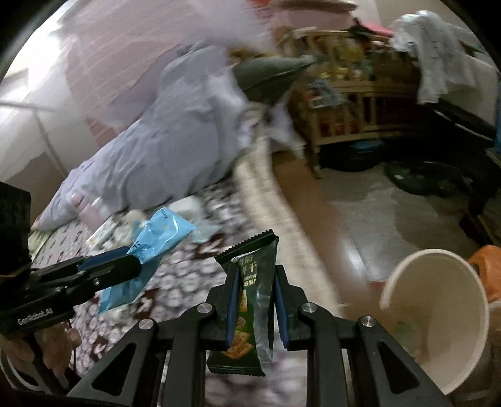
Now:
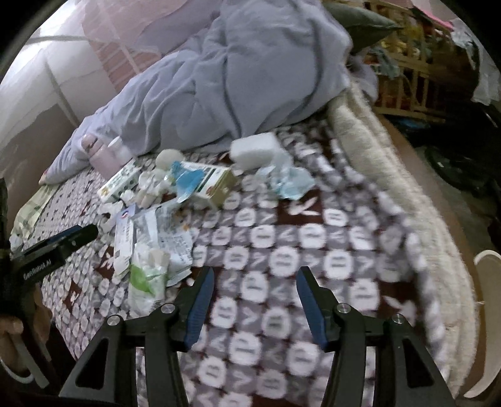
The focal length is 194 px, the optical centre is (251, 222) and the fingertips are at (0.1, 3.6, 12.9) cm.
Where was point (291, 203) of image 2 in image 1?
[203, 245]
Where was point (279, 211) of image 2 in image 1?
[195, 251]
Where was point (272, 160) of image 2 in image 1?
[191, 216]
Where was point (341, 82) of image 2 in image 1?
[238, 145]
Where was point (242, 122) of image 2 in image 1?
[177, 188]
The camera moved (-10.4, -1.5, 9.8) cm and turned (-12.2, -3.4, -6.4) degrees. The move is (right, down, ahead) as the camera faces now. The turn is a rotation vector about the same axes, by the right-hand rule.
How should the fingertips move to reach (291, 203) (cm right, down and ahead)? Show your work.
Match in image 1: (203, 245)
Lens distortion: small
With the camera's turn undone = (203, 245) rotated by (12.2, 3.4, 6.4) degrees = (215, 199)
Parallax in x = 215 − 291 = -76 px
Pixels from centre = 215 − 251 = -36 px
Depth = (focal length × move right − pixels from centre × move ahead) / parallax = (194 × (-10.4) − (-36) × 9.8) / (-76) = (-2017.6 − (-352.8)) / (-76) = -1664.8 / (-76) = 21.9 cm
Right of the camera = (x − centre x) × depth / focal length = (291 − 251) × 21.9 / 194 = 4.5 cm
Down from the camera = (y − centre y) × depth / focal length = (203 − 222) × 21.9 / 194 = -2.1 cm
From the fingertips = (right, down, depth) − fingertips = (4.5, -2.1, 21.9) − (0.1, 3.6, 12.9) = (4.4, -5.7, 9.0) cm
Would closing now pinch that exact spot? no
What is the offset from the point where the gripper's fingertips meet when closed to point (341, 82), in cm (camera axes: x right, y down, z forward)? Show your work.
Match in image 1: (238, 145)
Lens distortion: too large to triangulate
Depth by eye ≈ 18.5 cm
Right of the camera ≈ 11.8 cm
Down from the camera ≈ -18.4 cm
From the fingertips = (right, down, depth) − fingertips = (11.8, -18.4, 18.5) − (0.1, 3.6, 12.9) = (11.7, -22.0, 5.6) cm
Would closing now pinch that exact spot? no
